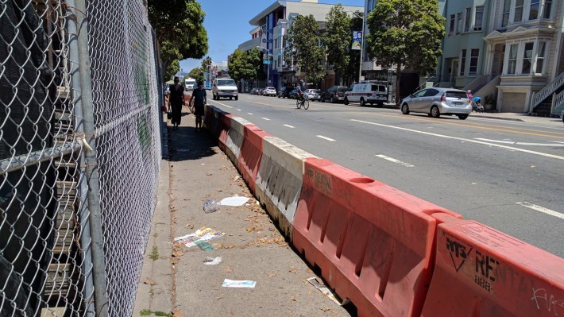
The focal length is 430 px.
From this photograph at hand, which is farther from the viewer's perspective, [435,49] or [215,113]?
[435,49]

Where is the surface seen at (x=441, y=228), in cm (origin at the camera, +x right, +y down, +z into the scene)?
(95, 42, 257)

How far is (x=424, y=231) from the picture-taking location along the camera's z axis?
2.70m

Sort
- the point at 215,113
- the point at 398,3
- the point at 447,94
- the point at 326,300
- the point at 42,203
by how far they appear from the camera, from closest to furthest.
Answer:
the point at 42,203 → the point at 326,300 → the point at 215,113 → the point at 447,94 → the point at 398,3

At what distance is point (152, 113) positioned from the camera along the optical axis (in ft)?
24.8

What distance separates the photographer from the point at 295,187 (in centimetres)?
502

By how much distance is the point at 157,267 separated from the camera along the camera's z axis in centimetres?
436

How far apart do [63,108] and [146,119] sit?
3921mm

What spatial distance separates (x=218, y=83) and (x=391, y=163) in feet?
115

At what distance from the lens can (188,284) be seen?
4172 mm

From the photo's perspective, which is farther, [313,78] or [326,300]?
[313,78]

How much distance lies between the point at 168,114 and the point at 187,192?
35.8 ft

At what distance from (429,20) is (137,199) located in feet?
109

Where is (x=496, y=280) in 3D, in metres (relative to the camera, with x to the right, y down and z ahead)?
(1.07, 0.61, 2.15)

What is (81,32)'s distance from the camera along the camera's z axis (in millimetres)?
2279

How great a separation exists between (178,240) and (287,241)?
1.34m

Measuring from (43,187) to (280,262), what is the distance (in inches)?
114

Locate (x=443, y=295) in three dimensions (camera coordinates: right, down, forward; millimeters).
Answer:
(938, 797, 2506)

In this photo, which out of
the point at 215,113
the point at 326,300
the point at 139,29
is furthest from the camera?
the point at 215,113

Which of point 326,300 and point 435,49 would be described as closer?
point 326,300

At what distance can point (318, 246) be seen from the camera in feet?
13.6

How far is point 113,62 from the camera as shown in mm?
3393

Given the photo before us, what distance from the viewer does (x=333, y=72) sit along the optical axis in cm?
5766
